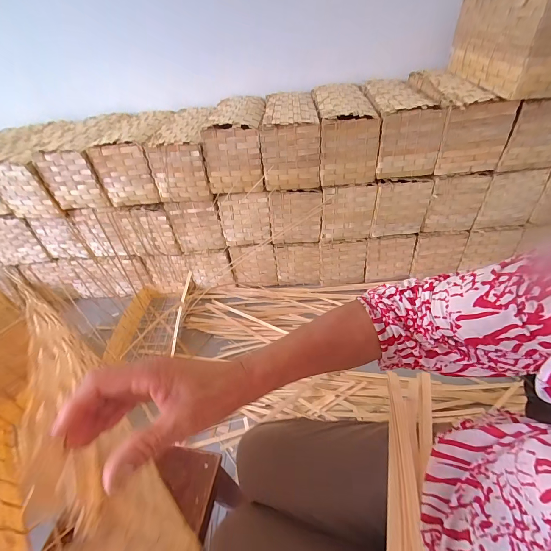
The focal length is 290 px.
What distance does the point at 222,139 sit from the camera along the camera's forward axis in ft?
3.034

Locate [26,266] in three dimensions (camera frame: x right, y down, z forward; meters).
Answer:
(-1.091, -0.041, 1.285)

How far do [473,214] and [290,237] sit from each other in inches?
25.22

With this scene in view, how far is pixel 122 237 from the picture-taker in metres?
1.169

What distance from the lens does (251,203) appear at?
1.059 m

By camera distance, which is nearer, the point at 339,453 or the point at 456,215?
the point at 339,453

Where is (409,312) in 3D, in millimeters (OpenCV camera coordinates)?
(142, 39, 312)

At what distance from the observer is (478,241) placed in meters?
1.079

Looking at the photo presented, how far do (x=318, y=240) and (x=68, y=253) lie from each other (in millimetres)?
1048

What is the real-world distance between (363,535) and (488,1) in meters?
1.158

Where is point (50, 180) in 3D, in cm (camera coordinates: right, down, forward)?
(-78.7, -33.3, 102.2)

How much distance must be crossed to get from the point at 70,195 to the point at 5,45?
0.694 m

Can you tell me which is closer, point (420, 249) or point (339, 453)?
point (339, 453)

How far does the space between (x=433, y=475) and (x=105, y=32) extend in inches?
61.35

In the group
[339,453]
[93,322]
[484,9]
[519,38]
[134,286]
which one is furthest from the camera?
[134,286]

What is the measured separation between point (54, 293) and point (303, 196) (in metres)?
1.242

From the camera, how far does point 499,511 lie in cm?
26.1

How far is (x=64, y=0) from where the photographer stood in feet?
3.137

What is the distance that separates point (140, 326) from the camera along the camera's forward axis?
1199 millimetres

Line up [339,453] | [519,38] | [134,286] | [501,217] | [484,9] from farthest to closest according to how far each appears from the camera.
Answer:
[134,286], [501,217], [484,9], [519,38], [339,453]

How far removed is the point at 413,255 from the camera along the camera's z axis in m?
1.129

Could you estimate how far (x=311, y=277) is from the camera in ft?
4.122

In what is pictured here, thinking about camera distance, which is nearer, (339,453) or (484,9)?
(339,453)
